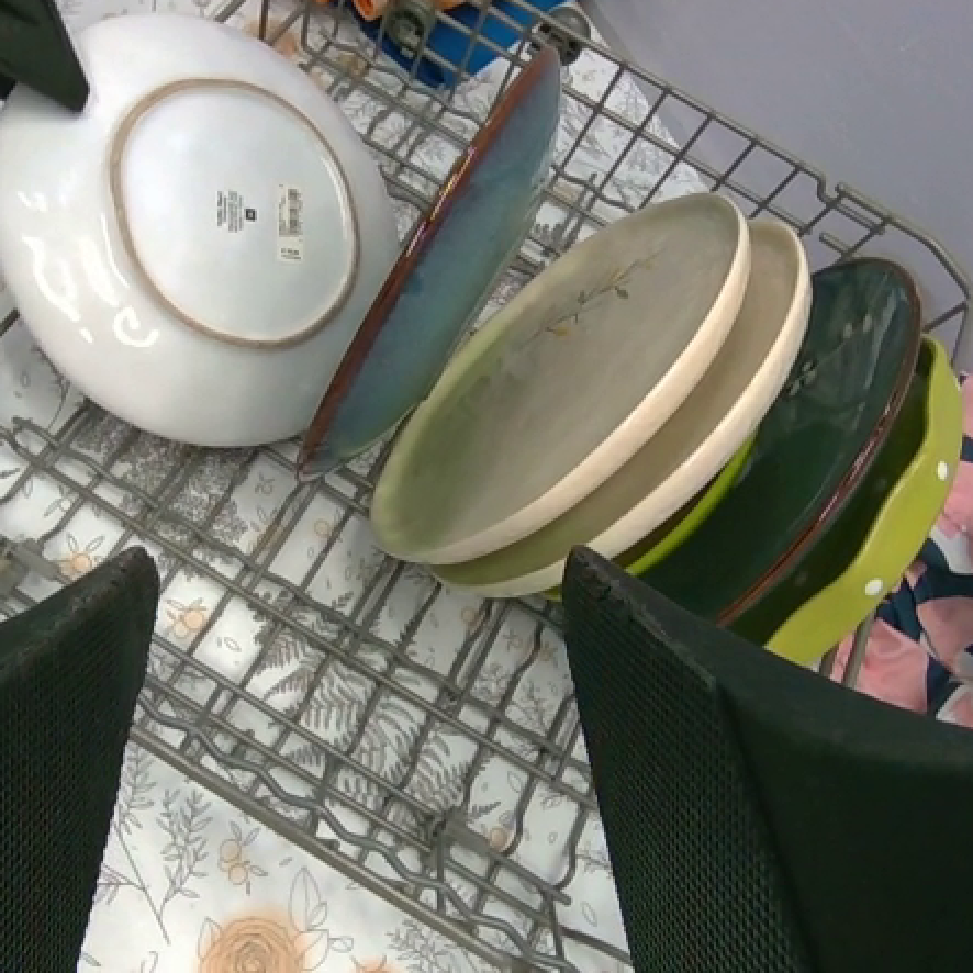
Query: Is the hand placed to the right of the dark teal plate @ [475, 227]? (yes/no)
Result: no
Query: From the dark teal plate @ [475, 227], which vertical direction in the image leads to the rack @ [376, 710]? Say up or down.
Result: down
